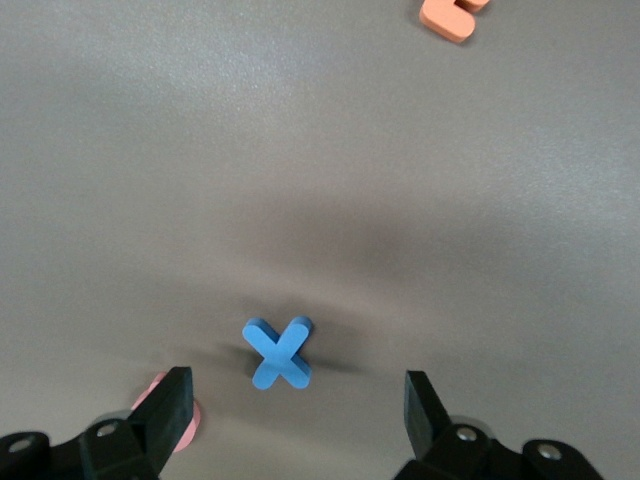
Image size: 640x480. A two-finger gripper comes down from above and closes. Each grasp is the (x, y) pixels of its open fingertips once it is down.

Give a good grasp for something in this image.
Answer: [[224, 351], [334, 351]]

